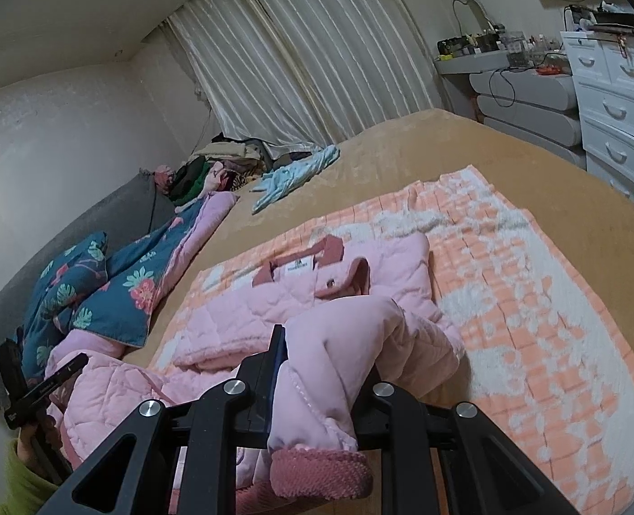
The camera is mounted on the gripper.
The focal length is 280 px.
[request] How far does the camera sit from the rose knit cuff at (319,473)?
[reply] about 5.6 cm
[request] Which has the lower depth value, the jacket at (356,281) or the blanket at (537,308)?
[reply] the blanket
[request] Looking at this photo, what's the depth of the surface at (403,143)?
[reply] about 110.4 cm
